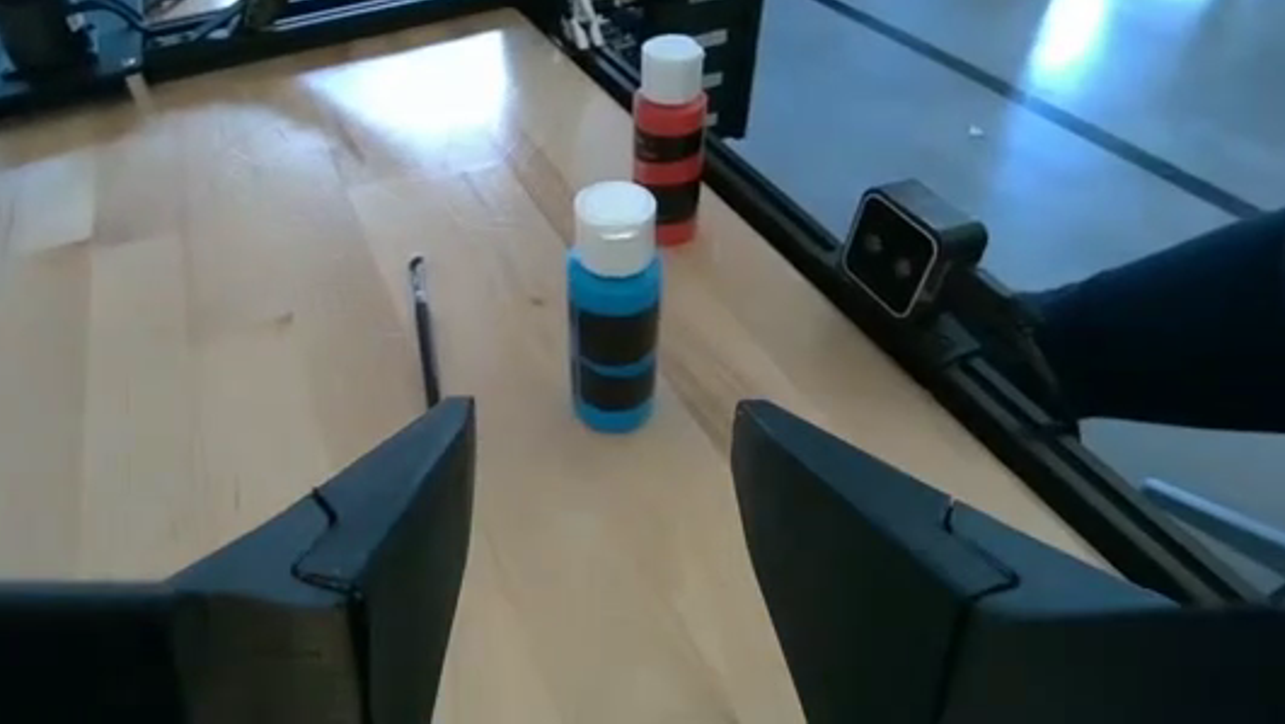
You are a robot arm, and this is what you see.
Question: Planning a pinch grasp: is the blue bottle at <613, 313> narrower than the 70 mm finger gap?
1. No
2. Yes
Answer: 2

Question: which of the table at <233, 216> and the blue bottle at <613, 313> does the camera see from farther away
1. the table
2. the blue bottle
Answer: 1

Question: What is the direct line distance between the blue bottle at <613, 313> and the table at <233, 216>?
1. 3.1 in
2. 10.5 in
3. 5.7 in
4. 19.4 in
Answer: 2

